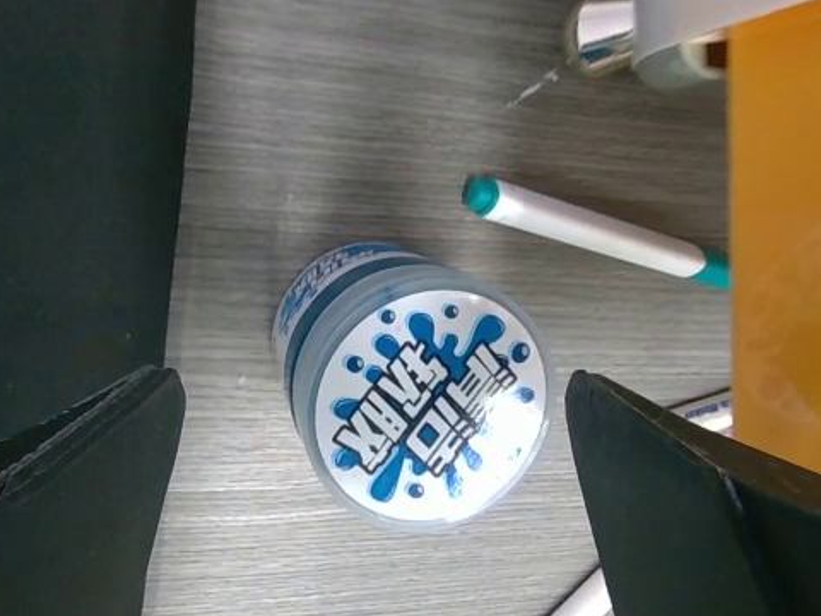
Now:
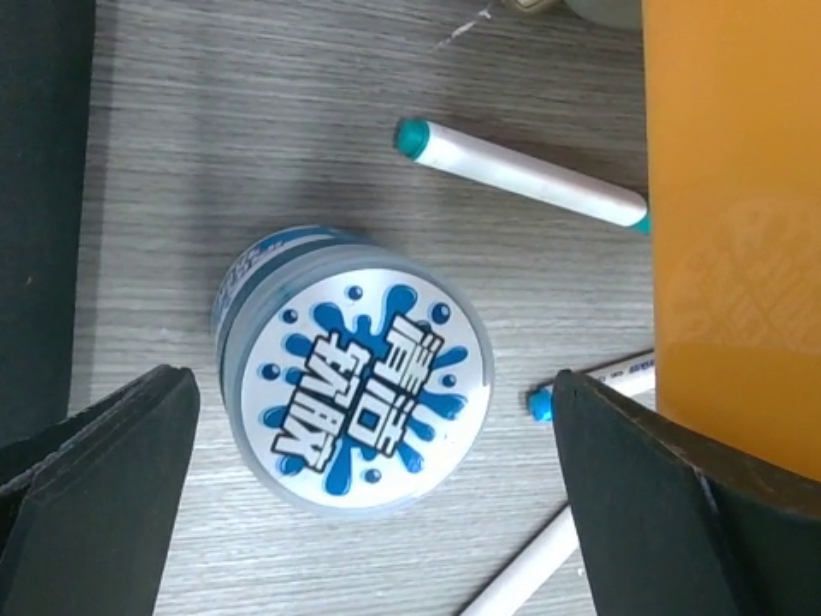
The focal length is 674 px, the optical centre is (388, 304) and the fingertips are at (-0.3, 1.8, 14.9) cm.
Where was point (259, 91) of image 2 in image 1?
[337, 152]
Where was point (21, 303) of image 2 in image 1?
[122, 355]
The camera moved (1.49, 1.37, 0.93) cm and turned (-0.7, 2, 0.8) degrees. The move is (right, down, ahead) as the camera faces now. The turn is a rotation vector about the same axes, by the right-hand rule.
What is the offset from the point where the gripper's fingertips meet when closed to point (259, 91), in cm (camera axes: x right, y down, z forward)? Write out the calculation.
Match in image 1: (337, 152)
Lens distortion: small
With the camera's turn undone = (337, 152) rotated by (0.7, -2, -0.8) degrees = (311, 144)
Shift in y = 144 - 91 = 53 px
Pixels from centre = 144 - 304 = -160 px
Depth = (focal length * move down - pixels from centre * move ahead) / shift = (674 * 1.37 - (-160) * 0.93) / 53 = (923.38 - (-148.8)) / 53 = 1072.18 / 53 = 20.2 cm
Right of the camera = (x - centre x) * depth / focal length = (259 - 388) * 20.2 / 674 = -3.9 cm
Down from the camera = (y - centre y) * depth / focal length = (91 - 304) * 20.2 / 674 = -6.4 cm
Offset = (right, down, depth) - fingertips = (-3.9, -6.4, 20.2) - (-0.3, 1.8, 14.9) = (-3.6, -8.2, 5.3) cm
Between the fingers? no
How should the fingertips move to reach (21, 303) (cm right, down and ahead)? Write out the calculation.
Match in image 1: (122, 355)
Lens distortion: small
With the camera's turn undone = (122, 355) rotated by (0.7, -2, -0.8) degrees = (95, 351)
Shift in x = 95 - 21 = 74 px
Pixels from centre = 95 - 388 = -293 px
Depth = (focal length * move right - pixels from centre * move ahead) / shift = (674 * 1.49 - (-293) * 0.93) / 74 = (1004.26 - (-272.49)) / 74 = 1276.75 / 74 = 17.3 cm
Right of the camera = (x - centre x) * depth / focal length = (21 - 388) * 17.3 / 674 = -9.4 cm
Down from the camera = (y - centre y) * depth / focal length = (303 - 304) * 17.3 / 674 = 0.0 cm
Offset = (right, down, depth) - fingertips = (-9.4, 0.0, 17.3) - (-0.3, 1.8, 14.9) = (-9.1, -1.8, 2.4) cm
Between the fingers? no
